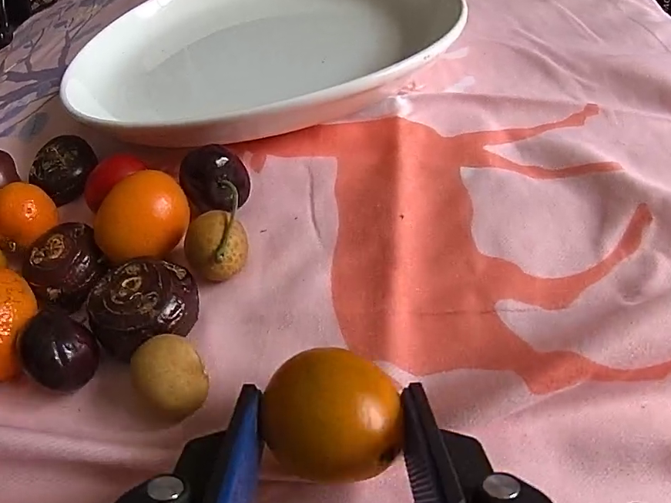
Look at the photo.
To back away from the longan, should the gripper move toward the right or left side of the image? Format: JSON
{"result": "right"}
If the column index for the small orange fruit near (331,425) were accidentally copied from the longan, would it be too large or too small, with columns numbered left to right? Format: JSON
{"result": "too small"}
